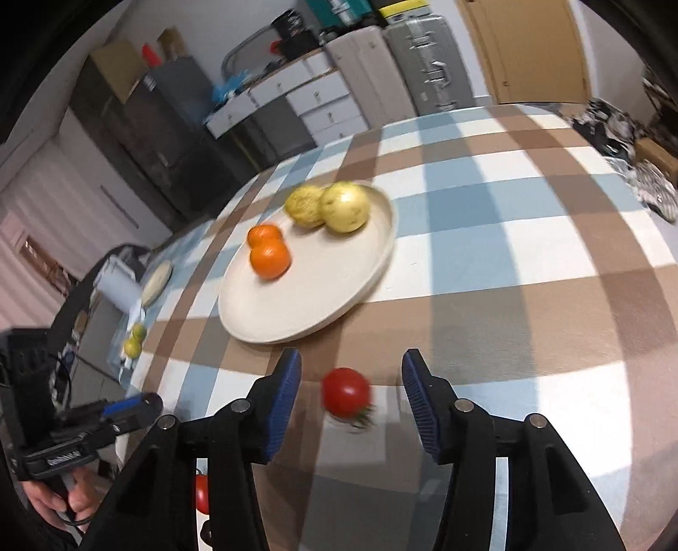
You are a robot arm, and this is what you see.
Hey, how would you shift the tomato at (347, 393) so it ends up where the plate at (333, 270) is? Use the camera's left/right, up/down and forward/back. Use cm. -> 1.4 to the left; 7.3 up; 10.2 forward
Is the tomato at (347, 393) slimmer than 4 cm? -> yes
